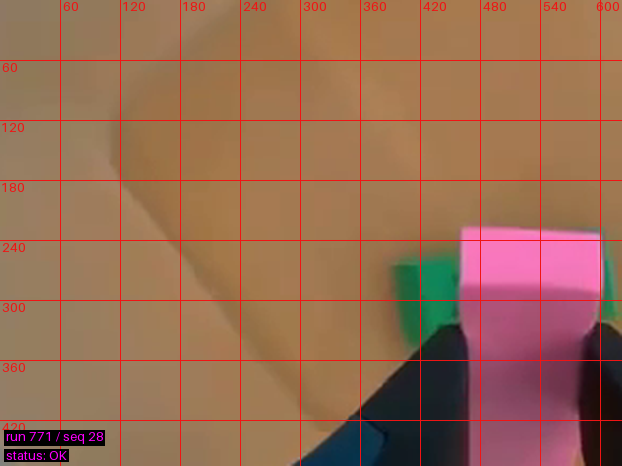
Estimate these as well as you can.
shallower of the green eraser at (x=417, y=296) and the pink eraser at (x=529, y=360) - The pink eraser.
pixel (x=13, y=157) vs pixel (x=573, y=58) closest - Pixel (x=573, y=58).
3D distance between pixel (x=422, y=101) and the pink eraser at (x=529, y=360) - 79 millimetres.
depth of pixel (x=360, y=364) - 168 millimetres.
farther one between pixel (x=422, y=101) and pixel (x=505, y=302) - Pixel (x=422, y=101).
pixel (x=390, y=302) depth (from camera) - 165 millimetres.
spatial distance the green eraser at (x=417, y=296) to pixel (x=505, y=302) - 64 millimetres.
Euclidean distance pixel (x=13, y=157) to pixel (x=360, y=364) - 97 millimetres.
